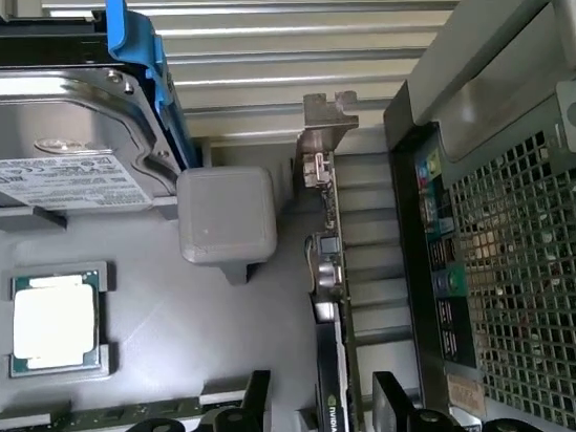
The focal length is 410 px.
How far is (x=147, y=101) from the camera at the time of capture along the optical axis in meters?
0.135

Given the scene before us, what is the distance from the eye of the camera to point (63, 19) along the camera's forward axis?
11.9 centimetres

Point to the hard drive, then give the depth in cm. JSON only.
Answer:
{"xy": [52, 120], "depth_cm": 13.4}

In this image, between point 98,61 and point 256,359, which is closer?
point 98,61

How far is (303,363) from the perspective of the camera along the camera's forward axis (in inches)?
9.66

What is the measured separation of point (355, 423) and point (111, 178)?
0.500 ft

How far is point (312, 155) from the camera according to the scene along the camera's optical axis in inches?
7.34

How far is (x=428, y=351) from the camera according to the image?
0.806ft

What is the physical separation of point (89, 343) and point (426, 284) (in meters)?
0.199

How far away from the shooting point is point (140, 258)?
0.814ft

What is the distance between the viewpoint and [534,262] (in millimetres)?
162

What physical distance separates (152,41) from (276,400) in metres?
0.201

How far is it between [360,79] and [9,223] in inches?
9.44

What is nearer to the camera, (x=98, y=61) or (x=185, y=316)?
(x=98, y=61)

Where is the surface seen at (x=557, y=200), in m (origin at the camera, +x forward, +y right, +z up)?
(0.148, 0.098, 0.006)

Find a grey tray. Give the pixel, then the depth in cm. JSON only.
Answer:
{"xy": [168, 320], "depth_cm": 24.2}

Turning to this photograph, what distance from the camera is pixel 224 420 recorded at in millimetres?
101

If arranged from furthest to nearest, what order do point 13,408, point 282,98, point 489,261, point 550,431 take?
1. point 282,98
2. point 13,408
3. point 489,261
4. point 550,431

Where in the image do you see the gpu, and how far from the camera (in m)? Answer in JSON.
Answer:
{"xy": [329, 320], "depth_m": 0.178}

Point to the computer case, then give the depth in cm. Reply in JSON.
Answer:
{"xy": [544, 288], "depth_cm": 15.8}

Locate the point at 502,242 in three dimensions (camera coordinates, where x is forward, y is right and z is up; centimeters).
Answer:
(18.3, 9.6, -1.2)
